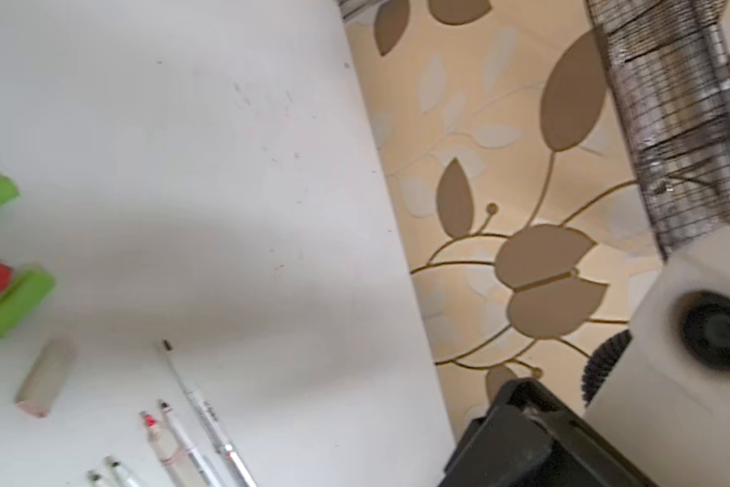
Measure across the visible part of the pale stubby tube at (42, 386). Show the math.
True size ~ 3.9 cm
Endpoints: (27, 413), (68, 340)
Size in the image = sqrt((68 - 27)**2 + (413 - 340)**2) = 84 px
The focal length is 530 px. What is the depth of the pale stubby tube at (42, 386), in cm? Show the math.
Distance from the camera = focal length * true size / size in the image = 530 * 3.9 / 84 = 24.6 cm
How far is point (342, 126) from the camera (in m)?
0.667
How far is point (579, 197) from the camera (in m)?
0.699
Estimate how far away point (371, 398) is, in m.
0.551
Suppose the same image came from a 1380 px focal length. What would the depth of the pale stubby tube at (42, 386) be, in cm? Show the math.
Distance from the camera = focal length * true size / size in the image = 1380 * 3.9 / 84 = 64.1 cm
